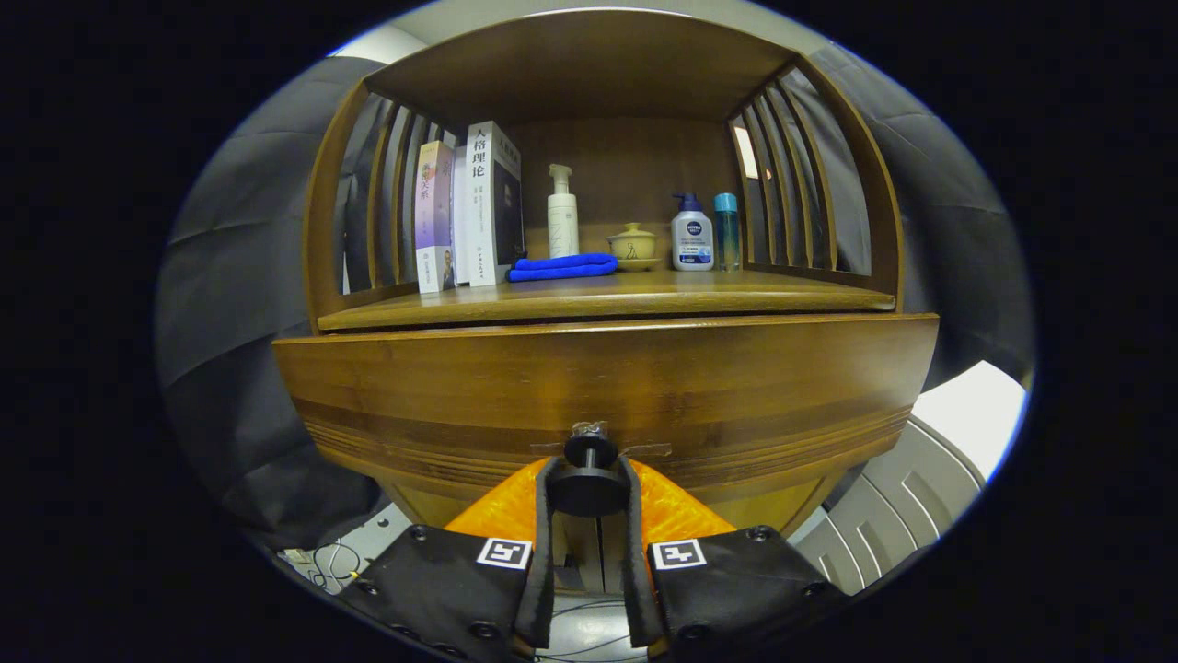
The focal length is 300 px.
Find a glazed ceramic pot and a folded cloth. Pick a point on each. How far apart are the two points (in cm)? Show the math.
Glazed ceramic pot: at (632, 244), depth ≈ 40.5 cm
Folded cloth: at (563, 267), depth ≈ 35.4 cm
Difference across the image ≈ 10.7 cm
Depth difference = 40.5 - 35.4 = 5.1 cm
Distance = sqrt(difference across the image^2 + depth difference^2) = sqrt(10.7^2 + 5.1^2) = 11.9 cm
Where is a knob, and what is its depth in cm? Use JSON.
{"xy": [589, 479], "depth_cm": 11.5}
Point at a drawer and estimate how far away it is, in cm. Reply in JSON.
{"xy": [603, 387], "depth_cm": 15.9}
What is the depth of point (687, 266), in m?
0.416
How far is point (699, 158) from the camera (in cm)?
43.5
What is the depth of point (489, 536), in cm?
7.3
